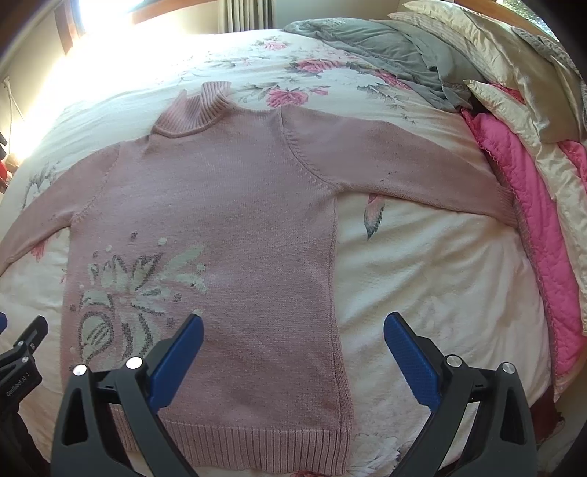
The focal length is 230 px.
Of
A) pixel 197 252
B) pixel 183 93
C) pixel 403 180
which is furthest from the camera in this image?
pixel 183 93

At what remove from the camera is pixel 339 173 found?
11.79 inches

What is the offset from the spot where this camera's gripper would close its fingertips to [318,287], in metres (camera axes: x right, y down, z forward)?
(0.028, 0.007, 0.122)

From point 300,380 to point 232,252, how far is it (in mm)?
172

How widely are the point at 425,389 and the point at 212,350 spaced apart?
8.87 inches

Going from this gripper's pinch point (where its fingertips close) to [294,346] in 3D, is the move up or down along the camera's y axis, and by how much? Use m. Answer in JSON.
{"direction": "down", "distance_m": 0.070}

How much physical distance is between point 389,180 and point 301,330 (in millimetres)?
246

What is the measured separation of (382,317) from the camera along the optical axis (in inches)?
9.83

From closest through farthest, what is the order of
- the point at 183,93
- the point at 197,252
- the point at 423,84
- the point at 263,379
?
1. the point at 263,379
2. the point at 197,252
3. the point at 183,93
4. the point at 423,84

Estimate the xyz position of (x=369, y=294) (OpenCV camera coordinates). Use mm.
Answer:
(92, 54, 259)

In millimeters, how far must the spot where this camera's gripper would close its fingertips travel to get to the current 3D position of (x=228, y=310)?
142

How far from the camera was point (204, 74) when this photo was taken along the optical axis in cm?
44.1

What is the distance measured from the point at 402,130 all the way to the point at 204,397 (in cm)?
49.3

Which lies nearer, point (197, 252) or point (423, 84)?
point (197, 252)

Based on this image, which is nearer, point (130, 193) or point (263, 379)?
point (263, 379)

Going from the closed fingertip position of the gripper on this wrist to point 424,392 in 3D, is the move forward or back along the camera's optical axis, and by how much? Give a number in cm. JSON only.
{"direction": "back", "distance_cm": 6.3}

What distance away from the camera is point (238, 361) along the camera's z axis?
0.739 ft

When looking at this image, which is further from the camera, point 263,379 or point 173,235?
point 173,235

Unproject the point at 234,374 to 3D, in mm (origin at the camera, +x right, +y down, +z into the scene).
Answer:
(-67, 141, 219)

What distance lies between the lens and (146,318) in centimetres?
23.4

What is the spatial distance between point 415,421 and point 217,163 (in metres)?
0.471

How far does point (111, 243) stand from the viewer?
26.3cm

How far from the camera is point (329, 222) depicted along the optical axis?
277mm

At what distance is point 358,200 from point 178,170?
0.283m

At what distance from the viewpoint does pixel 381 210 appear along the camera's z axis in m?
0.296

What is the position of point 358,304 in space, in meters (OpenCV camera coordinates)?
(0.077, 0.065, 0.254)

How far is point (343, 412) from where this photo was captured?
0.200 meters
